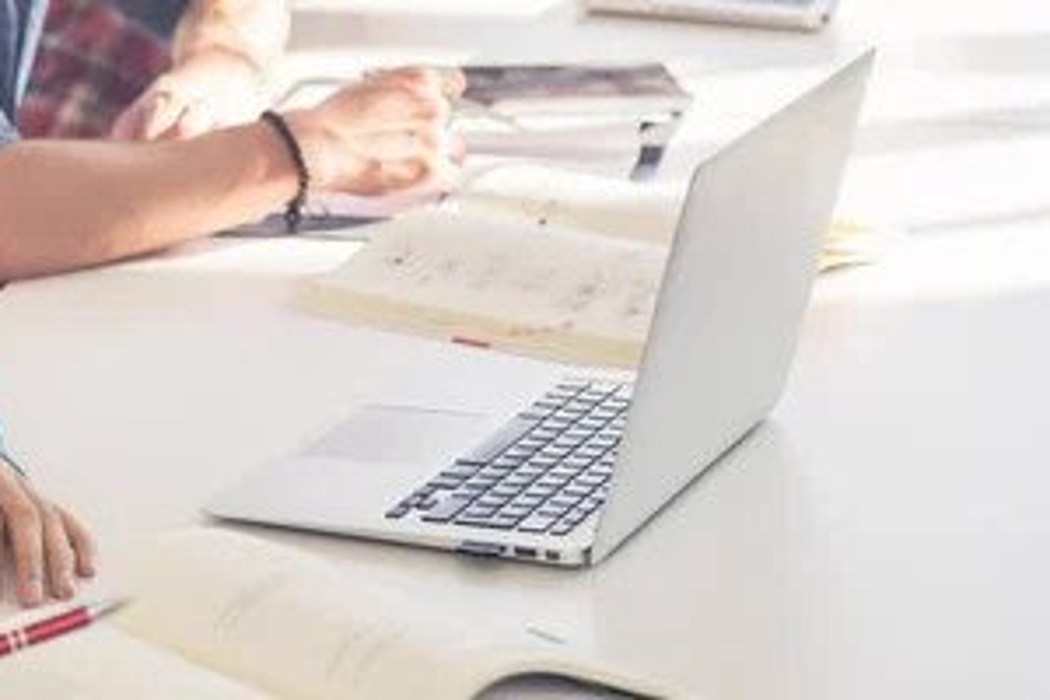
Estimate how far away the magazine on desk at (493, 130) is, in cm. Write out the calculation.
Endpoints: (228, 232), (690, 101)
Physical span: about 39.0 cm
Span in the image = sqrt((690 - 228)^2 + (232 - 101)^2) = 480 px
Focal length: about 3140 px
Distance = focal length * physical span / span in the image = 3140 * 39.0 / 480 = 255.1 cm
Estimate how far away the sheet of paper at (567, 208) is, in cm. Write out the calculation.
Endpoints: (454, 188), (679, 217)
Physical span: about 16.0 cm
Span in the image = sqrt((679 - 454)^2 + (217 - 188)^2) = 227 px
Distance = focal length * physical span / span in the image = 3140 * 16.0 / 227 = 221.3 cm
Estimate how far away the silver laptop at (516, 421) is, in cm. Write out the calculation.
Endpoints: (212, 513), (872, 58)
Physical span: about 42.3 cm
Span in the image = sqrt((872 - 212)^2 + (513 - 58)^2) = 802 px
Distance = focal length * physical span / span in the image = 3140 * 42.3 / 802 = 165.6 cm
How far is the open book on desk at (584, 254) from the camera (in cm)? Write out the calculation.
Endpoints: (305, 303), (882, 236)
Physical span: about 38.0 cm
Span in the image = sqrt((882 - 305)^2 + (303 - 236)^2) = 581 px
Distance = focal length * physical span / span in the image = 3140 * 38.0 / 581 = 205.4 cm
